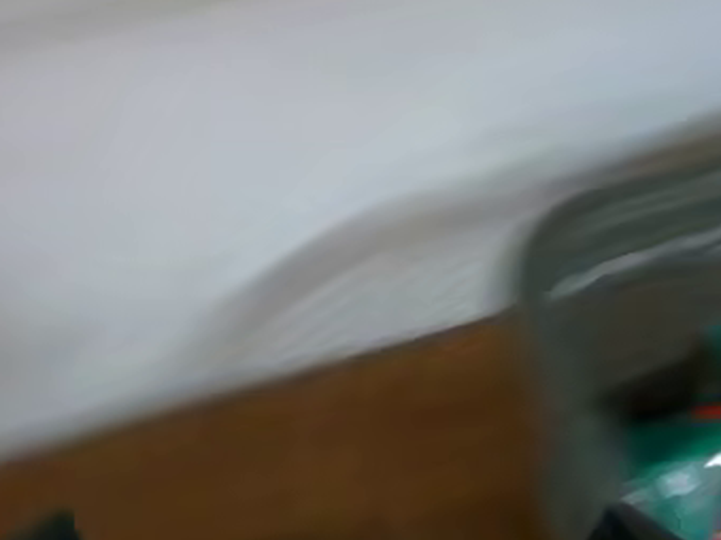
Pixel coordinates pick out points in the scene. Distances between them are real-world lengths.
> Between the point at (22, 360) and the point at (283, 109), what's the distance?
11.9 inches
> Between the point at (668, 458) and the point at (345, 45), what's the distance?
11.7 inches
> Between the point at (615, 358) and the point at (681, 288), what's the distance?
2.7 inches
